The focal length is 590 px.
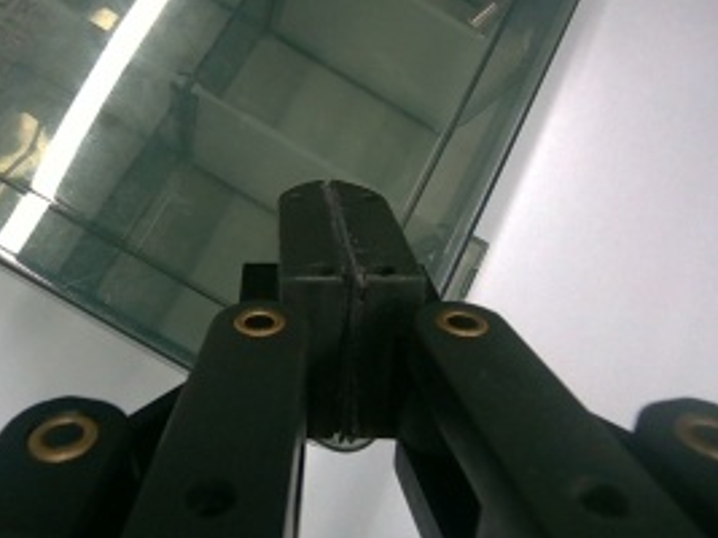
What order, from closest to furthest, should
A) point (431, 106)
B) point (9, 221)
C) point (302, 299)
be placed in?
1. point (302, 299)
2. point (9, 221)
3. point (431, 106)

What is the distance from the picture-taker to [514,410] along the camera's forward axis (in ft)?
0.212

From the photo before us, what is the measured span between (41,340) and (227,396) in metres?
0.098

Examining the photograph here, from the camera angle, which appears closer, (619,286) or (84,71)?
(84,71)

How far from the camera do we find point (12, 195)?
140 millimetres

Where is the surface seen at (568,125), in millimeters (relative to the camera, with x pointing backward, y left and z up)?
(-197, -67, 47)

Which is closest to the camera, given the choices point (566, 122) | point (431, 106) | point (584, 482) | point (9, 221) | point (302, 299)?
point (584, 482)

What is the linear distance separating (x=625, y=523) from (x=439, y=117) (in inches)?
5.56

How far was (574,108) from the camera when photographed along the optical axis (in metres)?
0.199

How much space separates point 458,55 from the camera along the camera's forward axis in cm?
15.2

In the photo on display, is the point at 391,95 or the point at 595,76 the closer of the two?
the point at 391,95

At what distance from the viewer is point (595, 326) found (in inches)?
7.25

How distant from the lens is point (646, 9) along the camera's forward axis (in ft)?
0.715

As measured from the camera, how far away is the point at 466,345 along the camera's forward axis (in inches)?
2.98

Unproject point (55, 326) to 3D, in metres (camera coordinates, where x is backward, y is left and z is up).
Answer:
(-0.138, 0.076, -0.015)

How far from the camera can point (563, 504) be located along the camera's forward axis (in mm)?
53

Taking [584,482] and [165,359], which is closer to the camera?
[584,482]

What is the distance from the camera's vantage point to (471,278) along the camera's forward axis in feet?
0.572

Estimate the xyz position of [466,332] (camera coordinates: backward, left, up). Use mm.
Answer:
(-78, -14, -8)

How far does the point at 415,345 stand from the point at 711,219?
16.8cm

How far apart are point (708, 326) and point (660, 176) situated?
5.0cm

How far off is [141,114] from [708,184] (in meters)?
0.184
